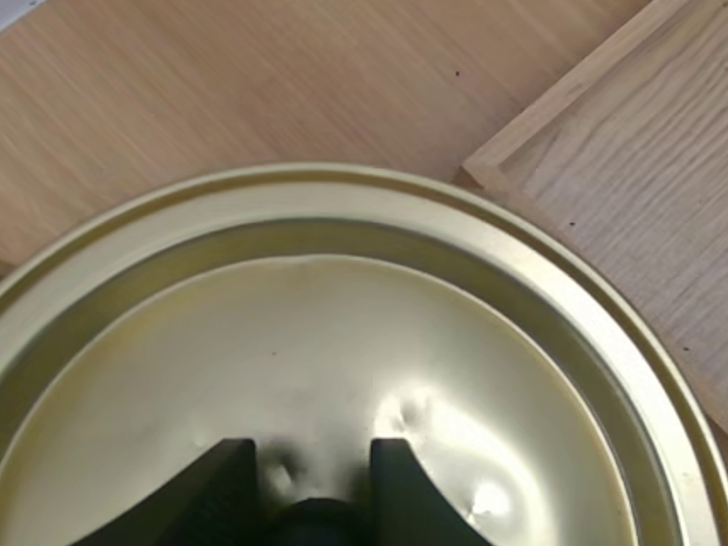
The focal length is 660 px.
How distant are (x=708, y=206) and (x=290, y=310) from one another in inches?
6.15

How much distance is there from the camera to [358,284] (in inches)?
5.61

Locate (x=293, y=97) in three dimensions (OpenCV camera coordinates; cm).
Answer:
(-2.4, -6.1, 23.3)

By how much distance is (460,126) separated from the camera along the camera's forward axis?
0.23 metres

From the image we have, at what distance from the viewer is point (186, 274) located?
14.2cm

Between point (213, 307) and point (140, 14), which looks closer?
point (213, 307)

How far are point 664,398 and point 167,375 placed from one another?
0.343ft

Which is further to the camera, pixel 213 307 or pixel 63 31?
pixel 63 31

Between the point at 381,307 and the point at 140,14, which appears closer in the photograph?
the point at 381,307

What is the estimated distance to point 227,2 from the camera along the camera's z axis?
0.794 feet

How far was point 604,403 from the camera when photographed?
0.460 ft

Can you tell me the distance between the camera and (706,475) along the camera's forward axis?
13.3cm

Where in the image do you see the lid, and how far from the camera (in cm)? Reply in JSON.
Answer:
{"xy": [339, 305], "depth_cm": 14.1}

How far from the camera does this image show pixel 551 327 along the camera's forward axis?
143 millimetres

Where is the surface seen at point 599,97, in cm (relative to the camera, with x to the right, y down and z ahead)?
(8.1, -6.0, 22.8)

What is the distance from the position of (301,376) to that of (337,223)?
0.03m

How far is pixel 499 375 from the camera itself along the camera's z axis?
0.461 ft

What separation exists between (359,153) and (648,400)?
12.9cm
